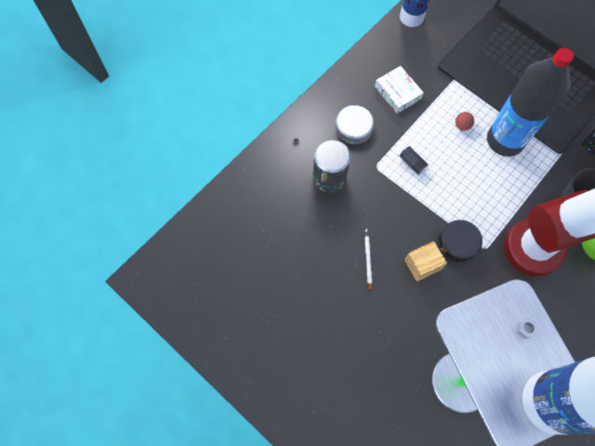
depth at the bottle at x=530, y=104: 1.1 m.
3D dist the block at x=425, y=261 to the nut at x=532, y=326: 0.3 m.
est. distance the ball at x=464, y=121 to the bottle at x=530, y=104: 0.2 m.
measured distance point x=482, y=443 to point x=308, y=41: 1.8 m.
Euclidean distance point x=519, y=257 to point x=489, y=171: 0.2 m.
the nut at x=532, y=326 depth from viewpoint: 0.9 m.
distance from camera to point x=389, y=77: 1.4 m.
